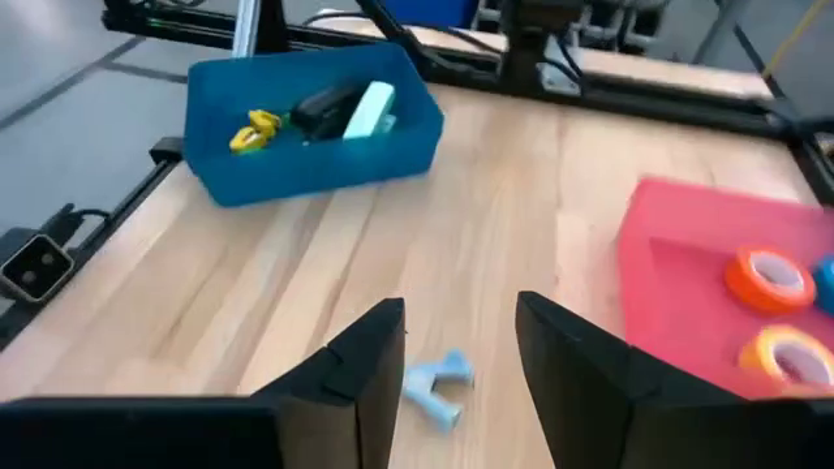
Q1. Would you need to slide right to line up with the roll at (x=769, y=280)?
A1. Yes

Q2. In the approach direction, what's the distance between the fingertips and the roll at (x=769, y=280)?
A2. 248 millimeters

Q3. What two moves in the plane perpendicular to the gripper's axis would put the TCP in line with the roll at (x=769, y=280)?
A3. Right: 309 millimeters and down: 115 millimeters

